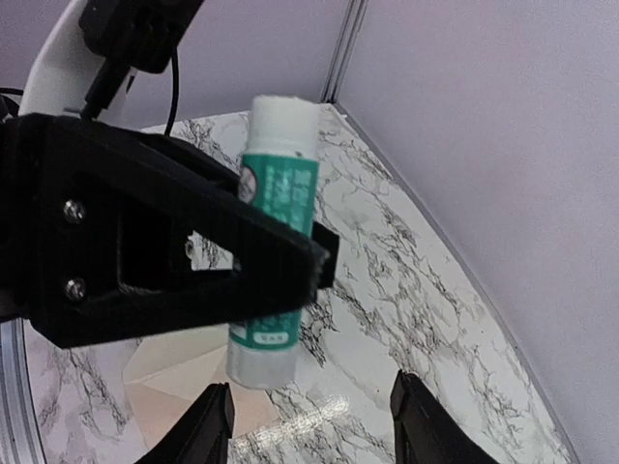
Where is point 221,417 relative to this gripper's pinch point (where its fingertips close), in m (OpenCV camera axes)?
(-0.023, 0.000, -0.013)

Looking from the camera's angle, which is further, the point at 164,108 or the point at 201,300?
the point at 164,108

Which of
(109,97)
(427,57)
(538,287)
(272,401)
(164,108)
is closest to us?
(109,97)

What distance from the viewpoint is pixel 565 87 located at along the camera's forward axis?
33.9cm

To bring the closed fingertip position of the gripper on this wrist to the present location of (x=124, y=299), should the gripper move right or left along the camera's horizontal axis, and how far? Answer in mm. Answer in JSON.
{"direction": "left", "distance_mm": 52}

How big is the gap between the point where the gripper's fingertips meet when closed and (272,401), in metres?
0.32

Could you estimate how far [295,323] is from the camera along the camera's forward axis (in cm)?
8.2

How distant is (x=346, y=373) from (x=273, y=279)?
1.278ft

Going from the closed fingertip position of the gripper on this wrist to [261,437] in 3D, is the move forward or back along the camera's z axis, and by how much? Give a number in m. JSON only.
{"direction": "forward", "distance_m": 0.246}

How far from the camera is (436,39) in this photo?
20.32 inches

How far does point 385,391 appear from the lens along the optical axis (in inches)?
15.85

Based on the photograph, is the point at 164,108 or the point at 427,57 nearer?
the point at 427,57

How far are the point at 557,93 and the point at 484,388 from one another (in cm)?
45.6

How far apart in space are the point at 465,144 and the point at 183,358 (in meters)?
0.56

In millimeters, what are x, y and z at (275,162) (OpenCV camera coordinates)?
(-6, -15, 74)

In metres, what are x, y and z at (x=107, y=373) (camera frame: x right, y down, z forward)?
(-0.240, 0.178, 0.340)

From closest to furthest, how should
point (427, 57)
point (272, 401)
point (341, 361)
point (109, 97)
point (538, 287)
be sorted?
point (109, 97), point (272, 401), point (341, 361), point (538, 287), point (427, 57)

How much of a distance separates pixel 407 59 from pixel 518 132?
0.28 m

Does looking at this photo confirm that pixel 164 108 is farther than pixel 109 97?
Yes

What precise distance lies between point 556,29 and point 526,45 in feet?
0.19

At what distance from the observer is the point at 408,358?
0.44 m

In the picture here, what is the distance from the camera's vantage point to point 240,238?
70 mm

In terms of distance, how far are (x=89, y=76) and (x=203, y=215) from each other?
0.08m

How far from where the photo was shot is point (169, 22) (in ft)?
0.32

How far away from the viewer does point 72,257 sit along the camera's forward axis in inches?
2.93

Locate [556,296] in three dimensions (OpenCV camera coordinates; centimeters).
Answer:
(41.0, 10.7, 42.0)

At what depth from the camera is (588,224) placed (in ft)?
1.17
